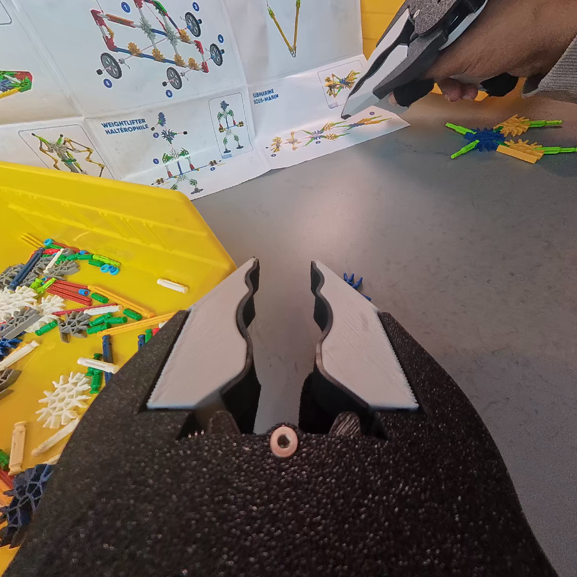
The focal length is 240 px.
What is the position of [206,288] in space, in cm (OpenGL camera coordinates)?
(-5.7, 0.0, -16.9)

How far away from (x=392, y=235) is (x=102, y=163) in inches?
13.53

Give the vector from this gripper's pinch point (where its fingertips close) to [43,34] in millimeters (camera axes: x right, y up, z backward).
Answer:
(-203, 196, -48)

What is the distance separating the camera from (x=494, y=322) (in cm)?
16.9

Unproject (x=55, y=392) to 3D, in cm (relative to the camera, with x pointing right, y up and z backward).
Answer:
(-17.5, -7.8, -18.2)

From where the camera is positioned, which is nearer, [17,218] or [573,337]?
[573,337]

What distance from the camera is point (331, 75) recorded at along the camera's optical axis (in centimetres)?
33.6

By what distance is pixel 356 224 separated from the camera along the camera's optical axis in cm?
23.8

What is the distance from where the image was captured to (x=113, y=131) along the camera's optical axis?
0.271 meters

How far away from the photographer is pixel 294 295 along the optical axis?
206 mm

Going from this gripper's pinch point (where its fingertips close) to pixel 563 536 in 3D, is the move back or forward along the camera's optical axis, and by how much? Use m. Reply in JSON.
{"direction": "back", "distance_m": 0.039}

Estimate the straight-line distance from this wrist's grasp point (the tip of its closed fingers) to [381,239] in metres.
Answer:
0.116

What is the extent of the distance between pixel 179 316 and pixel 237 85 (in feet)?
1.112

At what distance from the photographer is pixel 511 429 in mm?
137

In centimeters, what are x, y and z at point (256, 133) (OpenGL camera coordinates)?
(-4.5, 22.0, -34.4)

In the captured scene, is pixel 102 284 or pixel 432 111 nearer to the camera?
pixel 102 284

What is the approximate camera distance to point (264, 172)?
1.010 feet

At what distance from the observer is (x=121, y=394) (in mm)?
65

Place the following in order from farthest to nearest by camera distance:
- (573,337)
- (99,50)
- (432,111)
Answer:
(432,111), (99,50), (573,337)

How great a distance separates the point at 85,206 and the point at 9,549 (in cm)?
21.6

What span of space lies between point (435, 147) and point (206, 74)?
279 mm

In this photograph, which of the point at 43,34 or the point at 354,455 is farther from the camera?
the point at 43,34

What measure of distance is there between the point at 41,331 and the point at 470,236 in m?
0.384

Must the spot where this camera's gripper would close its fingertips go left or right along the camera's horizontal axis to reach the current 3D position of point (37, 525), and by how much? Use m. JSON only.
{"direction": "left", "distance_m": 0.045}

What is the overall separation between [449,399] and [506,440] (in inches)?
4.67

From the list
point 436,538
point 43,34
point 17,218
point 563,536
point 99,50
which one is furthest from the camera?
point 17,218

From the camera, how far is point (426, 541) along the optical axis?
4.0 cm
